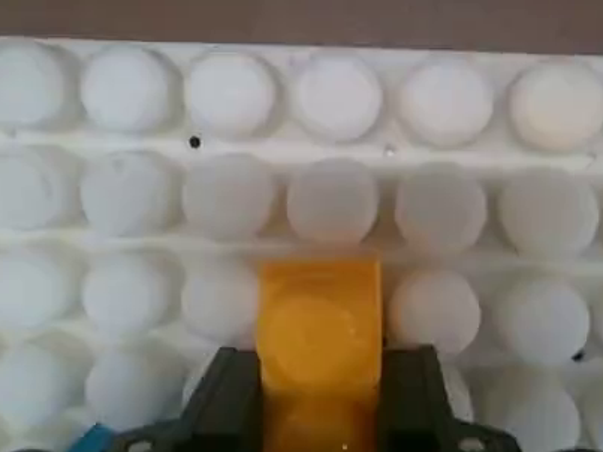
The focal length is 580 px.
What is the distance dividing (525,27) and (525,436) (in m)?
0.131

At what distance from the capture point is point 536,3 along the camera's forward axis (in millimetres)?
182

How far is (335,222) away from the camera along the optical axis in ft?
0.560

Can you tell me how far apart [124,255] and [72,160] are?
35 mm

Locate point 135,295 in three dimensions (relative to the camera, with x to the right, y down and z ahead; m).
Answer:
(-0.050, 0.021, 0.184)

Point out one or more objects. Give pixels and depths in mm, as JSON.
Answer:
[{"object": "white baseplate", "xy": [599, 214], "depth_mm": 158}, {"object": "yellow block", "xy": [314, 395], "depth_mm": 126}]

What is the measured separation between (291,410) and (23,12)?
0.177 metres

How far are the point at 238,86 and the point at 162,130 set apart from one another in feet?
0.104

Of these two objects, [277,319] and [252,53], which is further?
[252,53]

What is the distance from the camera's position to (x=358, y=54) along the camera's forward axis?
164mm

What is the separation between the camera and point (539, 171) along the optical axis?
0.158 meters

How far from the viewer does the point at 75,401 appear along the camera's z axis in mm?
199

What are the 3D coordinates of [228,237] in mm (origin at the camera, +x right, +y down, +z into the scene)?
(-22, 3, 181)

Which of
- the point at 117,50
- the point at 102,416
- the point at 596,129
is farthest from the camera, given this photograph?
the point at 102,416

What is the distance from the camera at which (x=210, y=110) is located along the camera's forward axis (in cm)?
17.1

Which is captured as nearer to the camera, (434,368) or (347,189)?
(434,368)

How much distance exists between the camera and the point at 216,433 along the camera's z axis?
0.362 feet

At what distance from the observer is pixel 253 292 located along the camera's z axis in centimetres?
17.7
